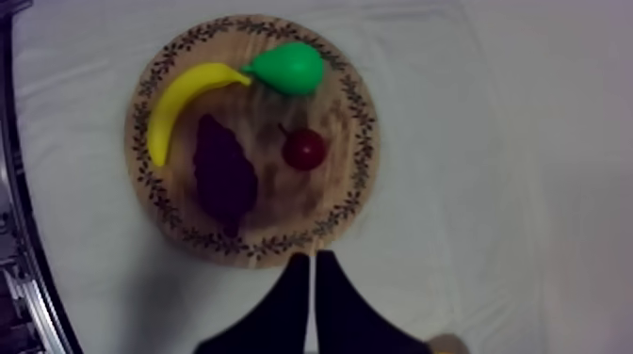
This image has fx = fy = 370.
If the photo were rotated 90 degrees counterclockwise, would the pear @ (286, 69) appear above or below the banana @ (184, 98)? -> Above.
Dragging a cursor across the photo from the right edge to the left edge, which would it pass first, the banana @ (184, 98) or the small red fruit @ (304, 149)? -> The small red fruit.
